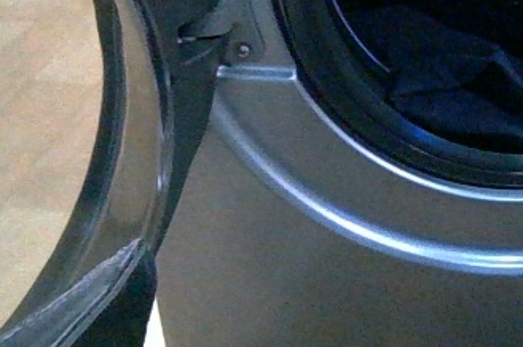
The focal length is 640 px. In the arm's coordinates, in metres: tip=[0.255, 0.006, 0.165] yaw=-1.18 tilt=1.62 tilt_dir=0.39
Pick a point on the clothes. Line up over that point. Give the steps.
Clothes: at (475, 83)
Going straight down, the gripper lands: below the picture
Error right in the picture ≈ 0.094 m
Error up in the picture ≈ 0.383 m
Picture right, in the arm's axes = (cos(yaw), sin(yaw)) = (cos(-1.18), sin(-1.18)) = (0.381, -0.925)
Picture up, in the arm's axes = (-sin(yaw), cos(yaw)) = (0.925, 0.381)
Move = error right × picture right + error up × picture up = 0.094 × (0.381, -0.925) + 0.383 × (0.925, 0.381) = (0.390, 0.059) m
Target = tip + move = (0.255, 0.006) + (0.390, 0.059) = (0.645, 0.065) m
Length of the move = √(0.390² + 0.059²) = 0.394 m
Lined up to begin with (within 0.02 m)? 0.394 ≥ 0.02, so no
